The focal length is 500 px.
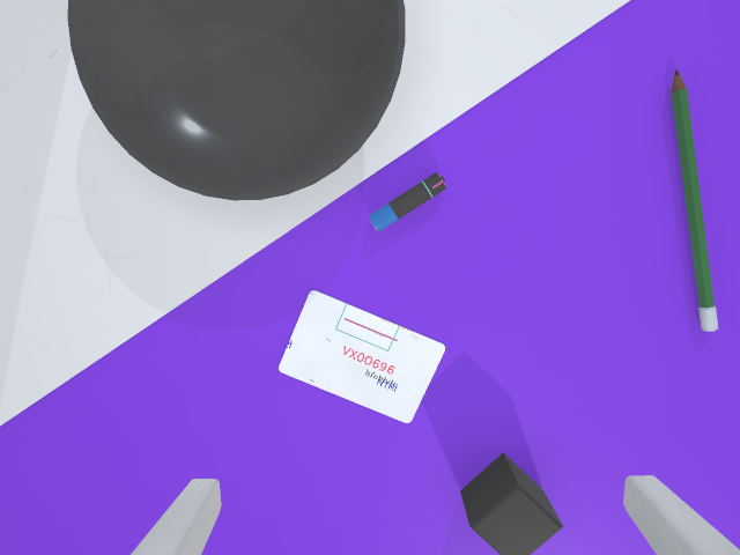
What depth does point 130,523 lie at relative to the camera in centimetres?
31.9

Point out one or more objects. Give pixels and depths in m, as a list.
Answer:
- pencil (694, 205): 0.271 m
- cube (509, 509): 0.273 m
- bowl (238, 86): 0.266 m
- battery (407, 201): 0.270 m
- card (361, 356): 0.296 m

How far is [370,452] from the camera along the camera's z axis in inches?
12.13

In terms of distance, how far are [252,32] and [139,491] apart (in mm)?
279

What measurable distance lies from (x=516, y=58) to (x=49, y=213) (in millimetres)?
270

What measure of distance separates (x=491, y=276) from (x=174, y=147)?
184 mm

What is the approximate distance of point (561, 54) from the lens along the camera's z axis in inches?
10.47

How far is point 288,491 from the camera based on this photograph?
1.029ft

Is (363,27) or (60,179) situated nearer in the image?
(363,27)

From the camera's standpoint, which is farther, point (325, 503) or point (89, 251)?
point (325, 503)

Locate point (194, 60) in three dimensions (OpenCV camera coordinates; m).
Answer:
(-0.092, -0.114, 0.264)

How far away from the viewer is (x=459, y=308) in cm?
29.1

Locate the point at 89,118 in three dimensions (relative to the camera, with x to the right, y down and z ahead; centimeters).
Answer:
(-15.3, -8.7, 27.4)

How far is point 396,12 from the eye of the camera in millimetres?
230

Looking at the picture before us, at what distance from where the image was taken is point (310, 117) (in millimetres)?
266

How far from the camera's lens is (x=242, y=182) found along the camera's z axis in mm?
252

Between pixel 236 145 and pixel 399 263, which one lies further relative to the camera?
pixel 399 263

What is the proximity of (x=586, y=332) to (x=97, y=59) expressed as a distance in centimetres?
29.5
